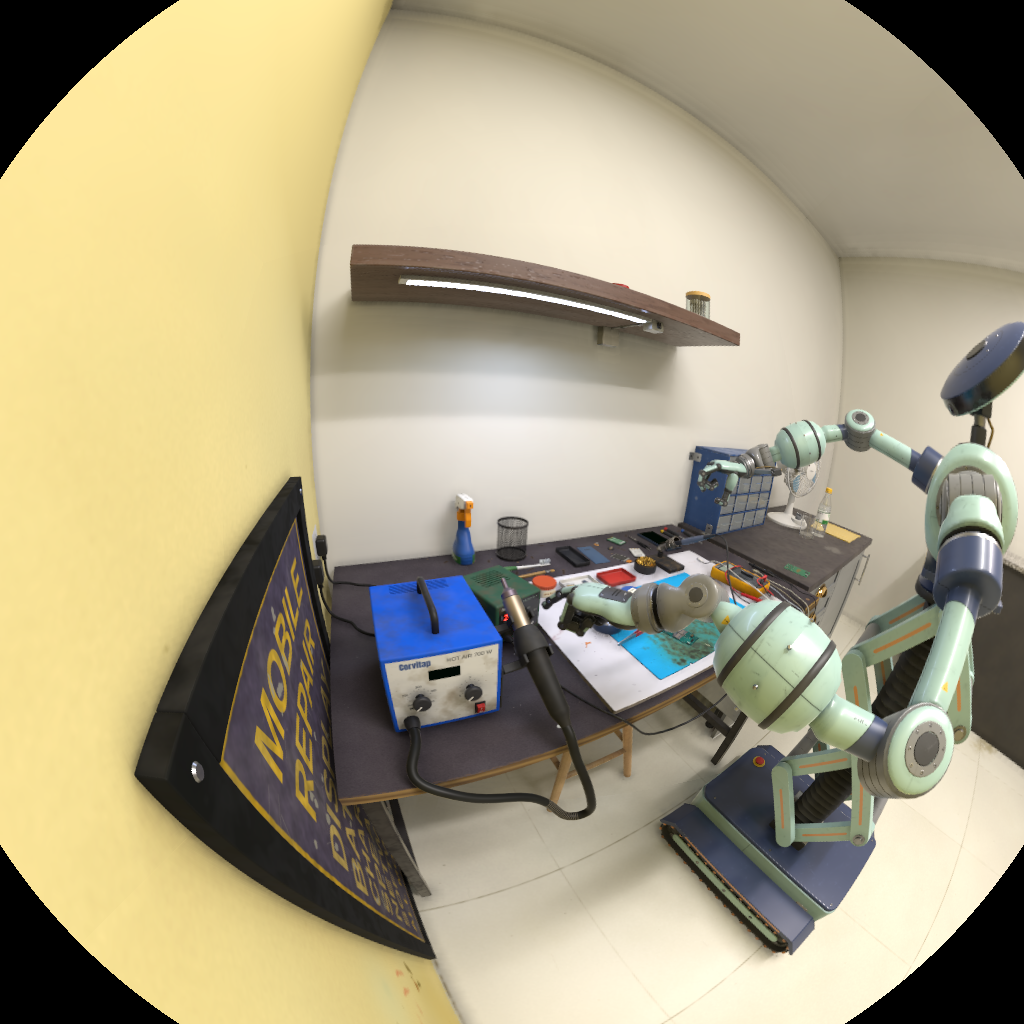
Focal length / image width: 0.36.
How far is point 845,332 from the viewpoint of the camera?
1611 mm

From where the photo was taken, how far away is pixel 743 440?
136.3 centimetres

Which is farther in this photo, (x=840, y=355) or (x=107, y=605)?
(x=840, y=355)

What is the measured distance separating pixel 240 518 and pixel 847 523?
305.8 cm

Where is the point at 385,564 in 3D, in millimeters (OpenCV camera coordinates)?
(-321, 133, 891)

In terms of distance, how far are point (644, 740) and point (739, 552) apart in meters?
0.795

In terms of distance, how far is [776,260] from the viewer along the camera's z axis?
1171 mm

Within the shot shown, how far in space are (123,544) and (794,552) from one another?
153.3 centimetres

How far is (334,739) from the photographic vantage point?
0.386 meters

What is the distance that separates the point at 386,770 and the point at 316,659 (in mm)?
207

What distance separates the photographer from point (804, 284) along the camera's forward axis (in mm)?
1311

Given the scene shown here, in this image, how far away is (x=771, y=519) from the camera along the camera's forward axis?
4.566 feet

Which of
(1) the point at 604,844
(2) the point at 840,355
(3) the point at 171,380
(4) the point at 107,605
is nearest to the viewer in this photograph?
(4) the point at 107,605

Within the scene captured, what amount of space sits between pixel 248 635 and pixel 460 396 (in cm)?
75.6

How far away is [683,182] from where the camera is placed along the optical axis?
2.869 feet

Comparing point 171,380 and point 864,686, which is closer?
point 171,380

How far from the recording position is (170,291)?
0.113 meters

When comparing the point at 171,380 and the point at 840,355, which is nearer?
the point at 171,380

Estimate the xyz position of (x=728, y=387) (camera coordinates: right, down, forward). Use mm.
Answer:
(861, -495, 1232)

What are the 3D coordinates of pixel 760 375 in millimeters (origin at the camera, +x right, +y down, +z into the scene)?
(1109, -609, 1305)

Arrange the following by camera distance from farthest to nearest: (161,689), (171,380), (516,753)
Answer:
1. (516,753)
2. (171,380)
3. (161,689)

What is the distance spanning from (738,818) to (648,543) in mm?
917

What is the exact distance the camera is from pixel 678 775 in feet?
3.248
